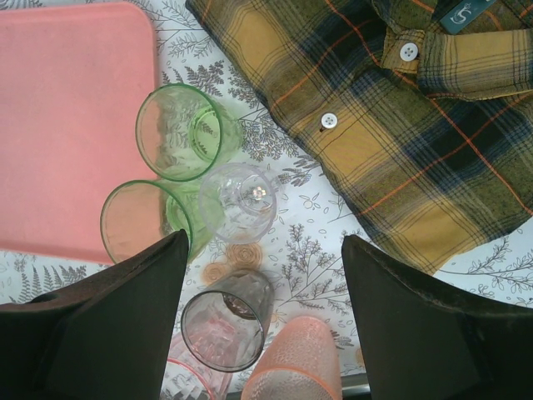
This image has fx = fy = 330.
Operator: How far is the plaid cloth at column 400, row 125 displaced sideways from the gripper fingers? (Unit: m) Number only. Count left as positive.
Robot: -0.101
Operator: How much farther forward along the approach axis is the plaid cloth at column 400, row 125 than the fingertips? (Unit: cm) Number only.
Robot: 12.0
